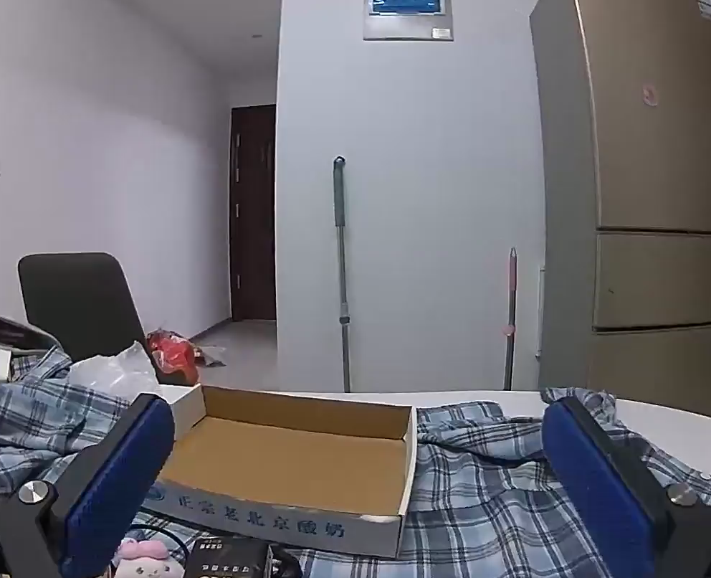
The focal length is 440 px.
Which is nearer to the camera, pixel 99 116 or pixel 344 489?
pixel 344 489

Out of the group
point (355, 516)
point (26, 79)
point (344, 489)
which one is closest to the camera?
point (355, 516)

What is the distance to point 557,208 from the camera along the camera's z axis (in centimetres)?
125.2

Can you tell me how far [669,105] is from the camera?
859 mm

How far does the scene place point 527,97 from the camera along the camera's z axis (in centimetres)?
136.5

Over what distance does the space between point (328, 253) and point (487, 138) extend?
2.239 ft

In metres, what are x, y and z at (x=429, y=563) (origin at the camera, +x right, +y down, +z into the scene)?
(0.050, 0.185, 0.252)

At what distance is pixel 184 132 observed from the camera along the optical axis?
3192 millimetres

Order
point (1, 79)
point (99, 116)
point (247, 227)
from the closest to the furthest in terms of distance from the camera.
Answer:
point (1, 79) < point (99, 116) < point (247, 227)

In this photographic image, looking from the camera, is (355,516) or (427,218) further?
(427,218)

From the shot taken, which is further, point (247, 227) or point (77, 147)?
point (247, 227)

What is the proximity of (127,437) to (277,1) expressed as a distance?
9.922ft

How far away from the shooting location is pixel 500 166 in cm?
141.1

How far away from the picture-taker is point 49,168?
1750mm

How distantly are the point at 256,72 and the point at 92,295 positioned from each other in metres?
3.572

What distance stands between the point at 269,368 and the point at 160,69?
230.9cm

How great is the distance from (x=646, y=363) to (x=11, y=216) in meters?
2.429

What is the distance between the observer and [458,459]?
15.57 inches

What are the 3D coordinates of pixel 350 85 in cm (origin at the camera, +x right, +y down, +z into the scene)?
(-1.9, -71.1, 143.1)

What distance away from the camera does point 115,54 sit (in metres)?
2.128

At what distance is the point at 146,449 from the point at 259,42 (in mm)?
3716

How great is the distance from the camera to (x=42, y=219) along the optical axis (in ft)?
5.710

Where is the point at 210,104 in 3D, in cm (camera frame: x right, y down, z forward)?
(-132.6, -167.1, 361.2)
